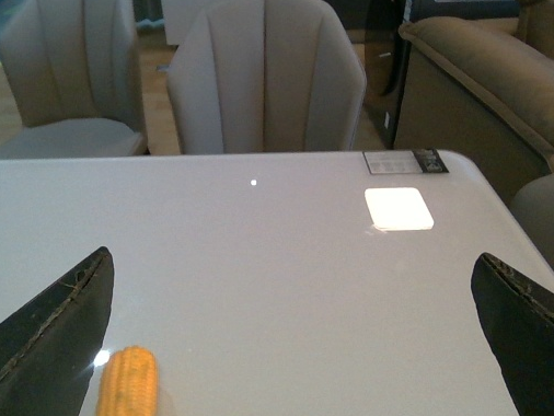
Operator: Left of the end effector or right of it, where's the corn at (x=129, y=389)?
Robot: That's left.
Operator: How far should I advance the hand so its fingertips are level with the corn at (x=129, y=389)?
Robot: 13.8 cm in the pointing direction.
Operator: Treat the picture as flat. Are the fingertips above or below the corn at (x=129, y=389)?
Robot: In the picture, the fingertips are above the corn at (x=129, y=389).
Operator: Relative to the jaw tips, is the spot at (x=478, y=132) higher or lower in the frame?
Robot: In the frame, the spot at (x=478, y=132) appears higher than the jaw tips.
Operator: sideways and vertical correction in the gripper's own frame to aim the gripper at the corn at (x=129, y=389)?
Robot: You'd move 11.1 cm to the left and 26.1 cm down.
